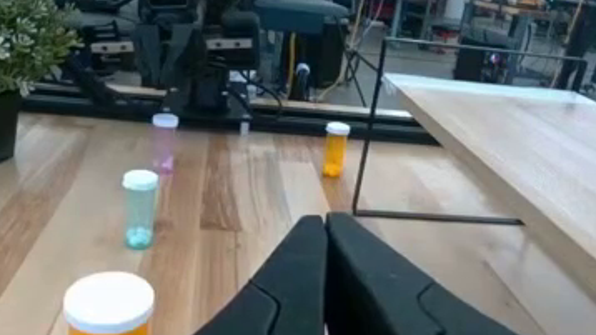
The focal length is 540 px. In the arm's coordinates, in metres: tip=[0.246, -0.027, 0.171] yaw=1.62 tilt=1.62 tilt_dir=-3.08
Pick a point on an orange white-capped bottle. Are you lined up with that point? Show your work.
Orange white-capped bottle: at (109, 309)
Spot straight below the gripper: below the picture
Error right in the picture ≈ -0.081 m
Error up in the picture ≈ 0.132 m
Picture right, in the arm's axes = (cos(yaw), sin(yaw)) = (cos(1.62), sin(1.62)) = (-0.049, 0.999)
Picture up, in the arm's axes = (-sin(yaw), cos(yaw)) = (-0.999, -0.049)
Move = error right · picture right + error up · picture up = -0.081 · (-0.049, 0.999) + 0.132 · (-0.999, -0.049) = (-0.128, -0.087) m
Goal = tip + move = (0.246, -0.027) + (-0.128, -0.087) = (0.118, -0.114) m
Length of the move = √((-0.128)² + (-0.087)²) = 0.155 m
Lined up (within 0.02 m)? 0.155 ≥ 0.02, so no
